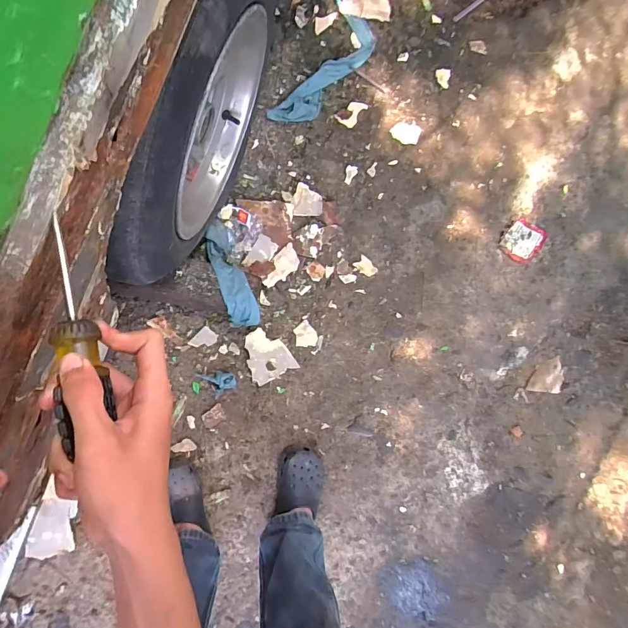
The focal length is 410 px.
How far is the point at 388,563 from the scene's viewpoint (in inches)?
38.87

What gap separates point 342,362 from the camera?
0.945 meters

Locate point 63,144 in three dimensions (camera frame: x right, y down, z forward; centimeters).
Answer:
(-16.2, -10.9, 26.4)

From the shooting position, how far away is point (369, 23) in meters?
0.860

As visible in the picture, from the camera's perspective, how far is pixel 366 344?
38.05 inches

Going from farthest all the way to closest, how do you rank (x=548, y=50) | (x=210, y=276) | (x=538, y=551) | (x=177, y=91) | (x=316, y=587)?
(x=538, y=551), (x=548, y=50), (x=210, y=276), (x=316, y=587), (x=177, y=91)

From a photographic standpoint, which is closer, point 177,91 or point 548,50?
point 177,91

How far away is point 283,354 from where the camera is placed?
92.2 centimetres

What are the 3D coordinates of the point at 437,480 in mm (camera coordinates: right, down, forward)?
(302, 407, 996)

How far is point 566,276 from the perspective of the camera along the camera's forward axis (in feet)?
3.297

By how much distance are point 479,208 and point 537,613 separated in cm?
104.2

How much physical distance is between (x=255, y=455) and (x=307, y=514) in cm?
17.1

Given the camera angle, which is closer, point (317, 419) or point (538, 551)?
point (317, 419)

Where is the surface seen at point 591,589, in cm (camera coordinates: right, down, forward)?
(73.5, 73.0, 108.2)

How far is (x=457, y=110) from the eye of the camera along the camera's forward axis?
3.063 feet

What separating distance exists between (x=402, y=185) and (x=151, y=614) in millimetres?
883

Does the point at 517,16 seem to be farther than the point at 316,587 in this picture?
Yes

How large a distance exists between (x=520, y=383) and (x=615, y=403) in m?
0.290

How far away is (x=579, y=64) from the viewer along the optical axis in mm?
941

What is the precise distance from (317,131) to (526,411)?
34.04 inches

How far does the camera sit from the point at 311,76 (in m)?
0.869

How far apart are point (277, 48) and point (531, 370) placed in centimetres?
96.1

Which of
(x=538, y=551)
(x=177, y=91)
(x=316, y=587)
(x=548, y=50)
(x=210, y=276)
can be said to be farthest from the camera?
(x=538, y=551)
